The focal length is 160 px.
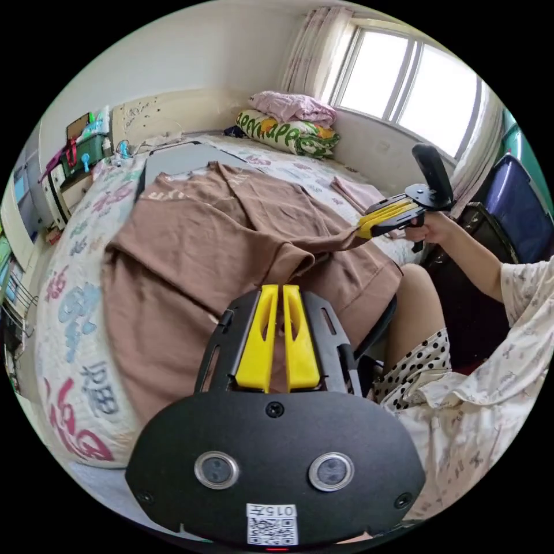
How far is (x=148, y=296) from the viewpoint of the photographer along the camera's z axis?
0.29m

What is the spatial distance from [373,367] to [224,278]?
2.533 feet

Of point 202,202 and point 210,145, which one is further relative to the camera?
point 210,145

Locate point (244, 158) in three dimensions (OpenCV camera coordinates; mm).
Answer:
(-252, -913, 982)

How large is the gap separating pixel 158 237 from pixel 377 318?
0.66 meters

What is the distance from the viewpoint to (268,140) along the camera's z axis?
4.778 ft

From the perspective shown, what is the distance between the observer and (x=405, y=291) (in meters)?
0.51

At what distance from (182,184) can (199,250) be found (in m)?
0.47

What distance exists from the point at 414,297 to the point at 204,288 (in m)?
0.69

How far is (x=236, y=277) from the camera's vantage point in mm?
370

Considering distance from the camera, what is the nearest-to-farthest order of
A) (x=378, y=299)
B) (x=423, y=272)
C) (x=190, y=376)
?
(x=190, y=376)
(x=378, y=299)
(x=423, y=272)

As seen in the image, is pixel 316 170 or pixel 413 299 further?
pixel 316 170

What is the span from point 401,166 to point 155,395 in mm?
2345

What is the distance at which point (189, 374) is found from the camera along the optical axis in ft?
0.77

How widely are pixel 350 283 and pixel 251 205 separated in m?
0.42

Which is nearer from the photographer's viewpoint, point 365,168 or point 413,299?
point 413,299

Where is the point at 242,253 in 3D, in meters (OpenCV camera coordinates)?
(-0.095, -0.077, 0.416)

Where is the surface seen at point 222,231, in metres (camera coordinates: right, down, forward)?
(-0.163, -0.149, 0.444)

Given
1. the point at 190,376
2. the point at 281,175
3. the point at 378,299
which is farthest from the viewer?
the point at 281,175

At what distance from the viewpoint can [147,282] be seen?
311 mm

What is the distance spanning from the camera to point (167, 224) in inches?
16.81

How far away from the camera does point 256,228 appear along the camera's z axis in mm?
476

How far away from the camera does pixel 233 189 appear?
590 millimetres
